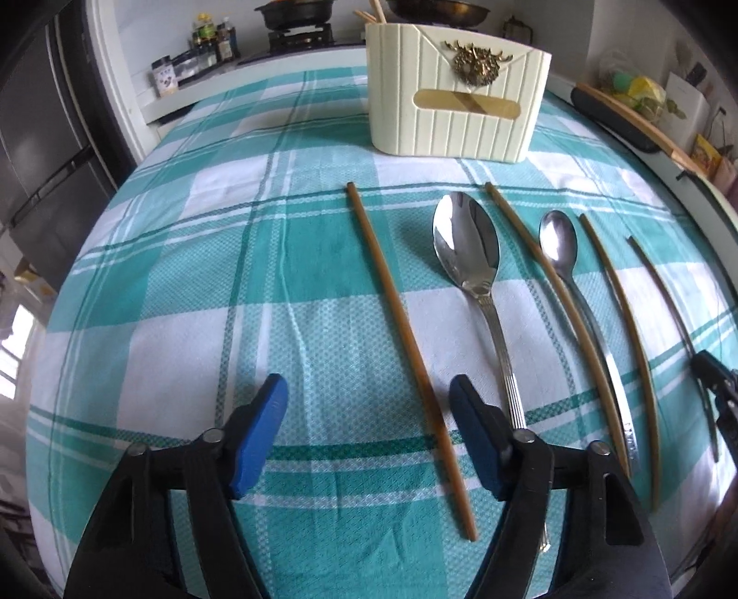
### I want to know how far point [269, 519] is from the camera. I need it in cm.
9.1 cm

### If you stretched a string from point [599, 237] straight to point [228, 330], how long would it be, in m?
0.284 m

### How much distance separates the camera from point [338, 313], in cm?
14.6 cm

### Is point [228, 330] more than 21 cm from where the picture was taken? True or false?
False

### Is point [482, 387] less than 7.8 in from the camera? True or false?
True

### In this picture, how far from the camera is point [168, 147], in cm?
31.9 cm

